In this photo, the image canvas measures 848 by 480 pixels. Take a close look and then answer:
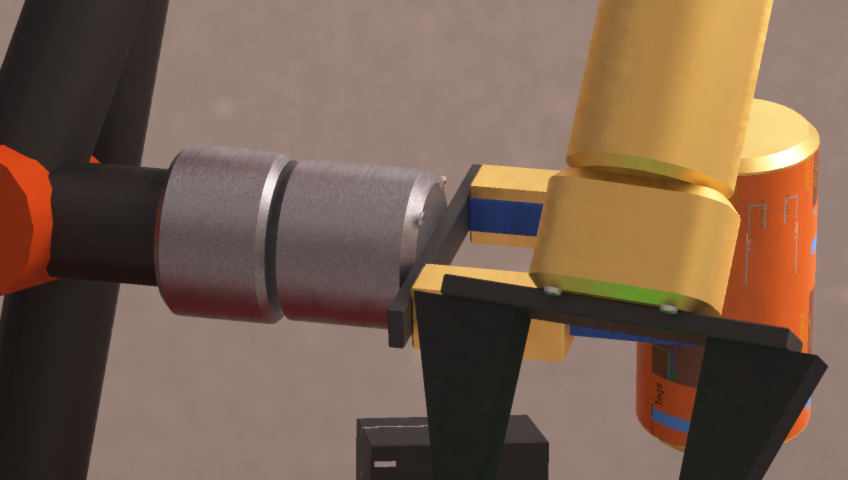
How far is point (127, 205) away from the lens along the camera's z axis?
1.21 metres

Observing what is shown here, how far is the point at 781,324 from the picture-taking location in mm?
1155

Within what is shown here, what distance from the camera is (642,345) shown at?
1178 millimetres

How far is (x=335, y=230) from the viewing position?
118.0 cm

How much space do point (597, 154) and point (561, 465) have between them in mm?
4205

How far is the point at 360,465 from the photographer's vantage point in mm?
1688

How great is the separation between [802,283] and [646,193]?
0.955 ft

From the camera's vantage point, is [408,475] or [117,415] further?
[117,415]

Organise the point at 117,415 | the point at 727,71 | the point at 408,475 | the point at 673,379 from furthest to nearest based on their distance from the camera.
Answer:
the point at 117,415 > the point at 408,475 > the point at 673,379 > the point at 727,71

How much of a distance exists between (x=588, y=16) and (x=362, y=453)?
3.32 m

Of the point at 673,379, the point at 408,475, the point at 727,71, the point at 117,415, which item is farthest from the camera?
the point at 117,415

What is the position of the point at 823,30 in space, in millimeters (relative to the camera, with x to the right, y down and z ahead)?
(636, -333, 5016)

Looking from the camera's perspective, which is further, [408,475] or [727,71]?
[408,475]

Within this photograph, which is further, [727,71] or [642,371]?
[642,371]

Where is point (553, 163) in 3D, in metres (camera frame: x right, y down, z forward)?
(0.205, -0.121, 4.984)

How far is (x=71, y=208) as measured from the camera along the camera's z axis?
1.21 m

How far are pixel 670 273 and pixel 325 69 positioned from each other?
4053 mm

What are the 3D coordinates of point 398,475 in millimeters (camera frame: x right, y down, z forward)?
(-13, 123, 1644)

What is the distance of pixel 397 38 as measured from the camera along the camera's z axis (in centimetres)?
491.6

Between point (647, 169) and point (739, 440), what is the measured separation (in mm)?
79

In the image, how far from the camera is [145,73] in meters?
1.26

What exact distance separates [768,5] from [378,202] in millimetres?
313

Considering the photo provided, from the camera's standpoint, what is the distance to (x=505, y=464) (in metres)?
1.65
